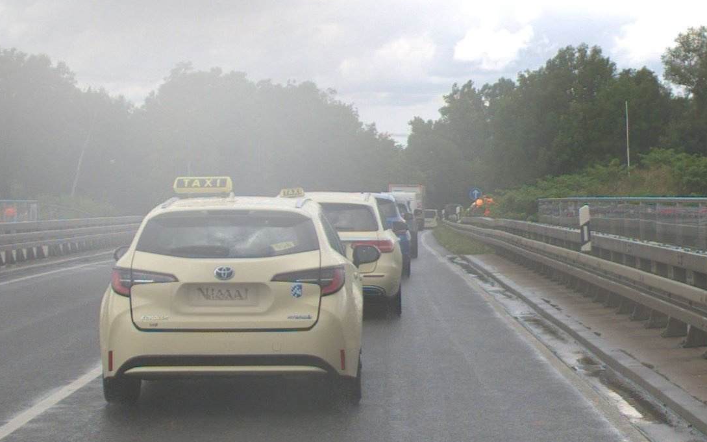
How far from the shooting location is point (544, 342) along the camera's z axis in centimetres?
2157

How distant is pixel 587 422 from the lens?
14.1m

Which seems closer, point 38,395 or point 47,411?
point 47,411

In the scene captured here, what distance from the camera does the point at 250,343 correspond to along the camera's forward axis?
1400 centimetres

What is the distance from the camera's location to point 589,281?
3116 cm

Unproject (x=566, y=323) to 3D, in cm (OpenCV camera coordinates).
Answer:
(236, 113, 2467)

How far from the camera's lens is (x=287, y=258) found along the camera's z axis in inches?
564

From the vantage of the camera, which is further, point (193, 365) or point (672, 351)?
point (672, 351)

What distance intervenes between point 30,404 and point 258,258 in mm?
2156

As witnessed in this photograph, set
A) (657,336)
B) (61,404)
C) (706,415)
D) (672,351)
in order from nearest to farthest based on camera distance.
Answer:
(706,415) → (61,404) → (672,351) → (657,336)

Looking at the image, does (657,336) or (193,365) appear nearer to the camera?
(193,365)

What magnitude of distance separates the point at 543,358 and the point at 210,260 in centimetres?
593

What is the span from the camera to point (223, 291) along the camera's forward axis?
14.2 meters

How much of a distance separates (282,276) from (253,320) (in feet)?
1.11

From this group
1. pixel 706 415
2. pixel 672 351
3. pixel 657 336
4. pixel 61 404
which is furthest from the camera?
pixel 657 336

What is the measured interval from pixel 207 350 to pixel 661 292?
25.3ft

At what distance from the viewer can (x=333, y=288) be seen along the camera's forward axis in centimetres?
1426

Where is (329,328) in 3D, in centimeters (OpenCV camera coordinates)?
(-15, 69, 1425)

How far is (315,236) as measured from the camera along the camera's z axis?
15.2 meters

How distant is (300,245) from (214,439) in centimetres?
189

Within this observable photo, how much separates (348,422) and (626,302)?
40.1ft

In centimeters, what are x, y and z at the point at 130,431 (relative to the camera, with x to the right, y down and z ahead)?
(-140, 132, 1407)

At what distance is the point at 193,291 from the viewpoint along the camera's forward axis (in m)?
14.2
